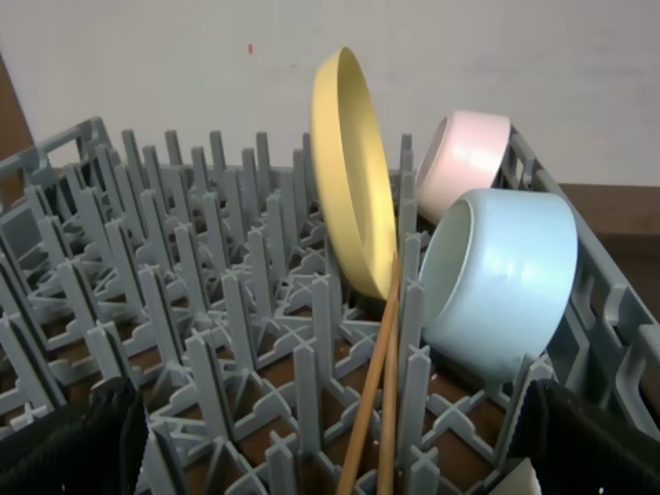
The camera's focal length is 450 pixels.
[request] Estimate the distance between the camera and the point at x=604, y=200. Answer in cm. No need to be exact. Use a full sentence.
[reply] Measured from the camera, the point at x=604, y=200 is 54cm away.
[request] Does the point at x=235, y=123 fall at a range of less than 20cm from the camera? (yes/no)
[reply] no
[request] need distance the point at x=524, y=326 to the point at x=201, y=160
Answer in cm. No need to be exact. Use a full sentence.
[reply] In the real scene, the point at x=524, y=326 and the point at x=201, y=160 are separated by 37cm, point to point.
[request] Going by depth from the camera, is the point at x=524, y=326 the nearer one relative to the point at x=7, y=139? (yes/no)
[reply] yes
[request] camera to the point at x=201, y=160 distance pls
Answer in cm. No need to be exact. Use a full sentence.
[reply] The depth of the point at x=201, y=160 is 48cm.
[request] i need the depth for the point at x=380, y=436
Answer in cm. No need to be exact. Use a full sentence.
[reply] The point at x=380, y=436 appears at a camera distance of 26cm.
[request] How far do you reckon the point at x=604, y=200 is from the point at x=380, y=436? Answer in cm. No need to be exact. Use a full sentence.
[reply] The vector from the point at x=604, y=200 to the point at x=380, y=436 has a length of 45cm.
